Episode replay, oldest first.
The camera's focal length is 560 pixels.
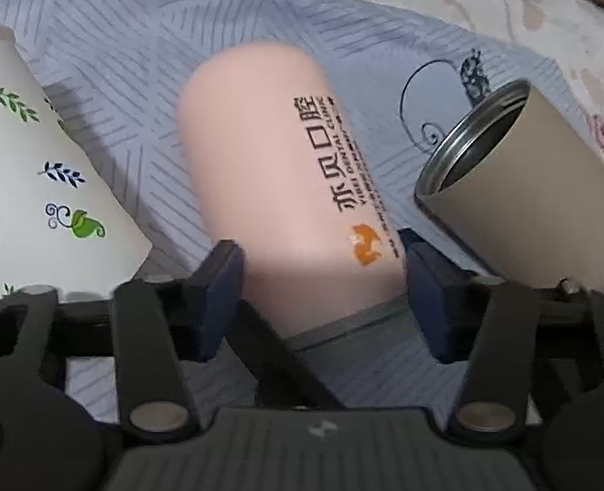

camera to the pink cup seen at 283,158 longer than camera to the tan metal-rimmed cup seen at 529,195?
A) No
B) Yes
A) No
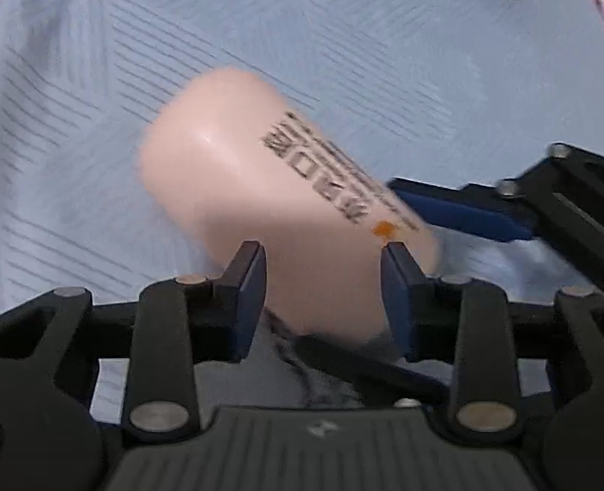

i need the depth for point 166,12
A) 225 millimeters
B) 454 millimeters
A) 225 millimeters
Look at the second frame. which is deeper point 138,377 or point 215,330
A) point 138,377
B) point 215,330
B) point 215,330
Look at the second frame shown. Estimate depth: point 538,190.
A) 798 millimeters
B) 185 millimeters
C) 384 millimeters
B) 185 millimeters
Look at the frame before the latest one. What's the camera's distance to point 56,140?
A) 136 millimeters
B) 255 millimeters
A) 136 millimeters
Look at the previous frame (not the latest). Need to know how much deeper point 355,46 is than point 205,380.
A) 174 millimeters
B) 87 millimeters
B) 87 millimeters
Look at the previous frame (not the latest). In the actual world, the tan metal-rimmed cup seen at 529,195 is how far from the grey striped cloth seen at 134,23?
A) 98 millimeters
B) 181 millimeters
B) 181 millimeters
